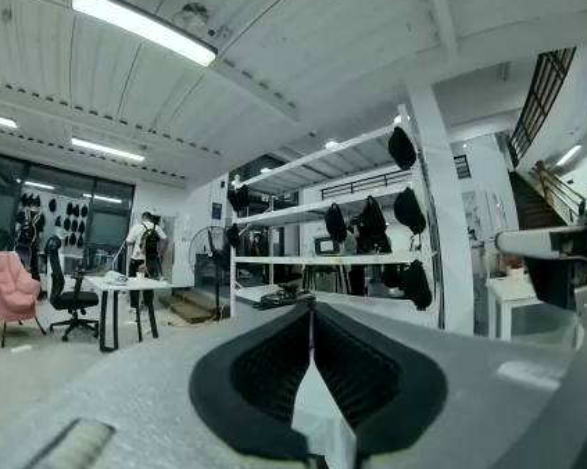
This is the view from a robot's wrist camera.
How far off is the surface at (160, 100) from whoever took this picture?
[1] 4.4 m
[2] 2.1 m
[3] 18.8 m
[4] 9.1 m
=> [2]
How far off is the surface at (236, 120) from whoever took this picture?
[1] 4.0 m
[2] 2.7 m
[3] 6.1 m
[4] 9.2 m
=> [2]
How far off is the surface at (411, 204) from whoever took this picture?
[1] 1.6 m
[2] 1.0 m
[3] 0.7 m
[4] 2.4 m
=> [2]
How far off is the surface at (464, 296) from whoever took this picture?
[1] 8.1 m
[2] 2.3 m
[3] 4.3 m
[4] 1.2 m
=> [4]
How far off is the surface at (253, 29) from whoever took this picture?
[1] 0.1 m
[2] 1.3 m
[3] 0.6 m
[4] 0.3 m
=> [2]
